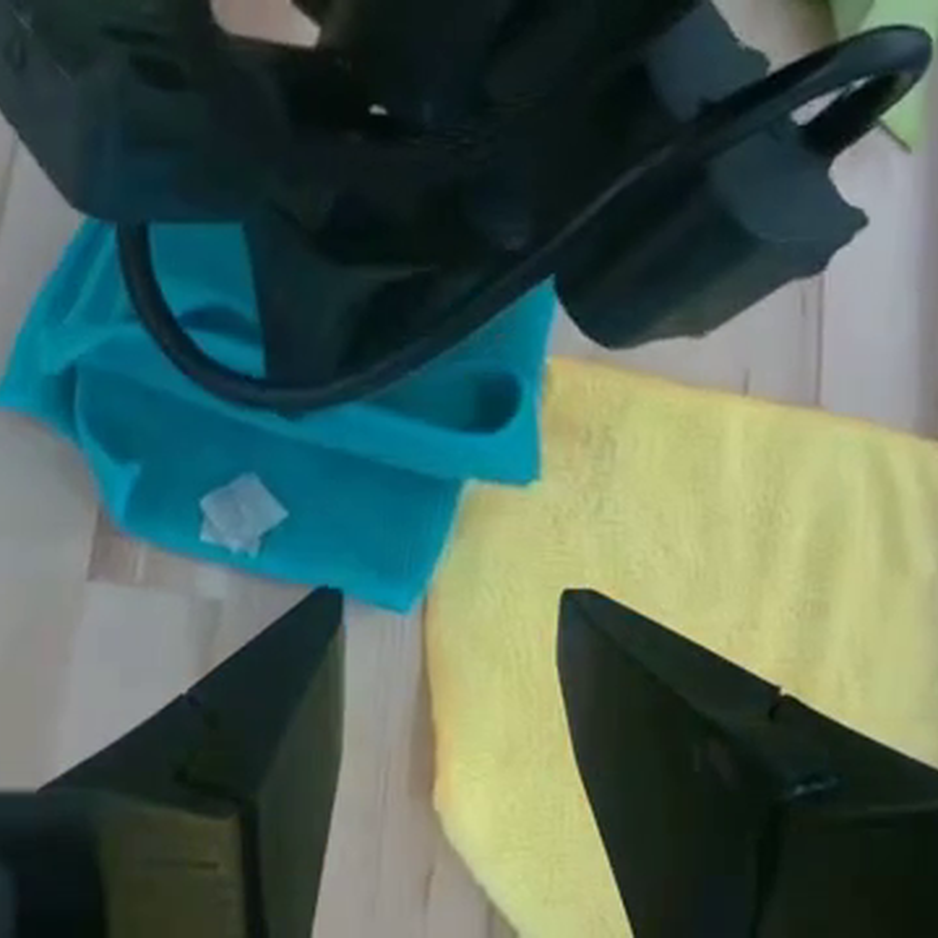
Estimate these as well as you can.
1. Right or left: which direction should I push the small white tag @ (246, 509) to widen its gap from the photo's centre line?
left
2. Suppose the right side of the image were blacked out. Would the small white tag @ (246, 509) be hidden?
no
